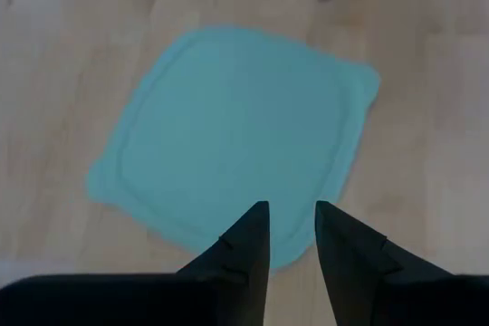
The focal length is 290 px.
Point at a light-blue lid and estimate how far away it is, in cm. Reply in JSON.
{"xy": [231, 136], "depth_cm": 20.7}
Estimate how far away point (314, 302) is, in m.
0.173
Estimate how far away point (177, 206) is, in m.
0.197
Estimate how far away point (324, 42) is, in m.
0.224
